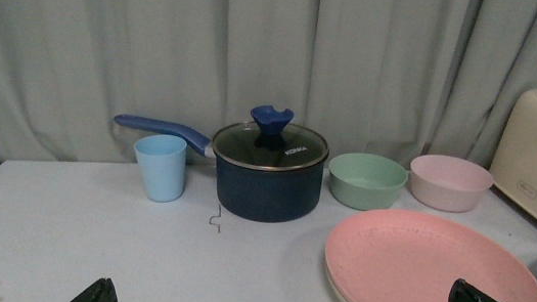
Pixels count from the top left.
Tell me the sideways distance I'd have to cover to line up with the pink plate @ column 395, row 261.
Answer: 18.4 cm to the right
With 58 cm more along my pointing direction, would I still be short of the pink plate? Write 1 for yes and 0 for no.
Answer: 0
